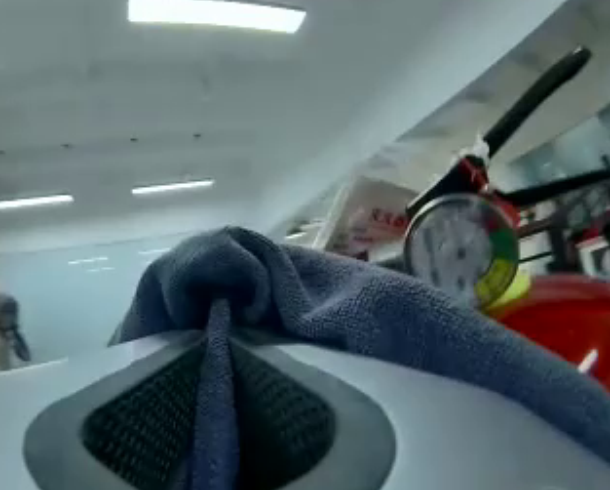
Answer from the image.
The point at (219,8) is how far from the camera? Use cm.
I'd say 139.2 cm.
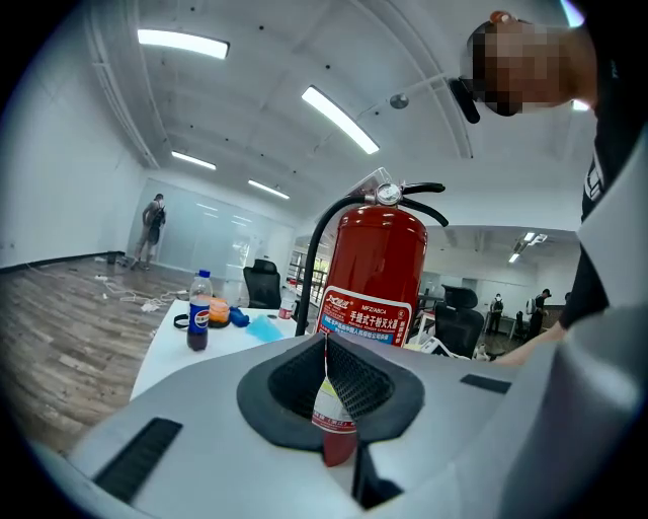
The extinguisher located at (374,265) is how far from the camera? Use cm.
I'd say 16.3 cm.
